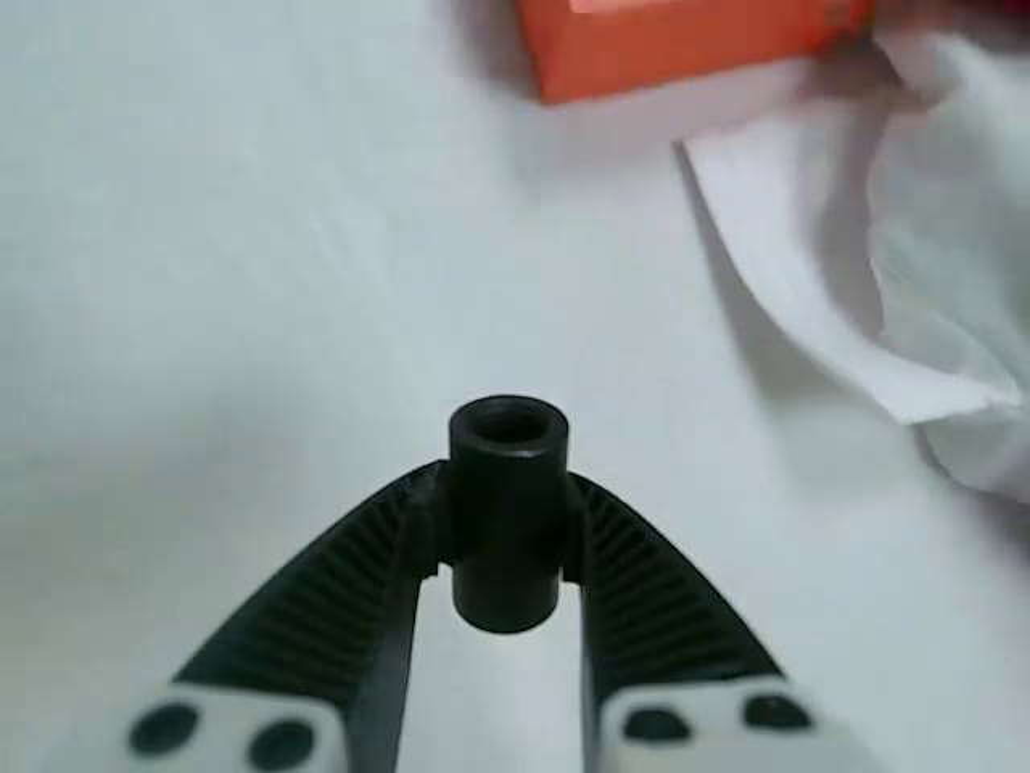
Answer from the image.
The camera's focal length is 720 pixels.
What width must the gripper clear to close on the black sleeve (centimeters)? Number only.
2.1
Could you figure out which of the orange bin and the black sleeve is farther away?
orange bin
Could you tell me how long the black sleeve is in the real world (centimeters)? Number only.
4.4
